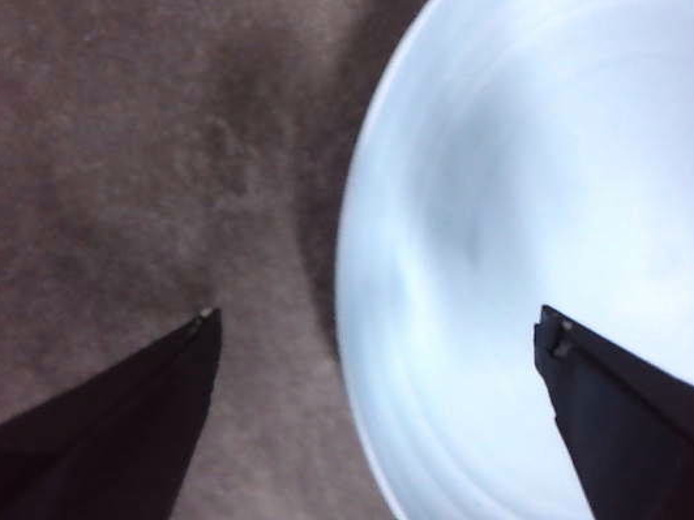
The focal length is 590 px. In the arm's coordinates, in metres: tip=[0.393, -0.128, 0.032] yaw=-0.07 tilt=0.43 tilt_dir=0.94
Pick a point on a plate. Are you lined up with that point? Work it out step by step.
Plate: pixel (570, 149)
Where the gripper would land: (364, 316)
Error right in the picture ≈ 0.057 m
Error up in the picture ≈ 0.042 m
Picture right, in the arm's axes = (cos(yaw), sin(yaw)) = (cos(-0.07), sin(-0.07)) = (0.998, -0.070)
Picture up, in the arm's axes = (-sin(yaw), cos(yaw)) = (0.070, 0.998)
Move = error right × picture right + error up × picture up = 0.057 × (0.998, -0.070) + 0.042 × (0.070, 0.998) = (0.060, 0.038) m
Target = tip + move = (0.393, -0.128) + (0.060, 0.038) = (0.453, -0.090) m
Distance to move = √(0.060² + 0.038²) = 0.071 m
Lined up (within 0.02 m)? 0.071 ≥ 0.02, so no
